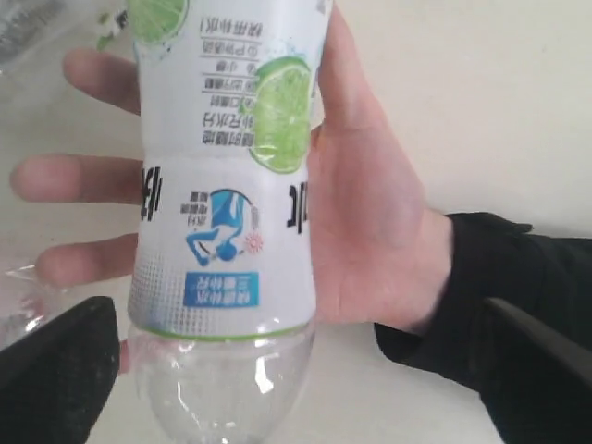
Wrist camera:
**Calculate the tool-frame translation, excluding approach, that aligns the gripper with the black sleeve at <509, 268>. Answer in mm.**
It's 99 millimetres right and 29 millimetres down in the gripper's frame.

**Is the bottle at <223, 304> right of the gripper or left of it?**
The answer is left.

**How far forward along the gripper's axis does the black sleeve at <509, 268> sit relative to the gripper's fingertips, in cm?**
Still 8.4 centimetres.

